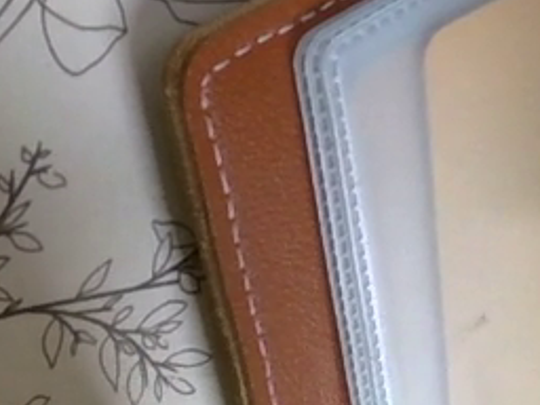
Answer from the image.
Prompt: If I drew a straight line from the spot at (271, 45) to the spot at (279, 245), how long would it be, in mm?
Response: 20

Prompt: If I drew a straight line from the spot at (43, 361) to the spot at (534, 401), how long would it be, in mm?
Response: 81

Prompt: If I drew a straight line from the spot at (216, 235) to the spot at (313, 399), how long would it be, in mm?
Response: 26

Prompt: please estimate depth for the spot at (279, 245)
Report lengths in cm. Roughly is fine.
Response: 9

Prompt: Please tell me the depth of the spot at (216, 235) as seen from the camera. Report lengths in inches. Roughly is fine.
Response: 3

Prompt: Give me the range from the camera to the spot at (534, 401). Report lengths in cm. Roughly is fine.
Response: 13

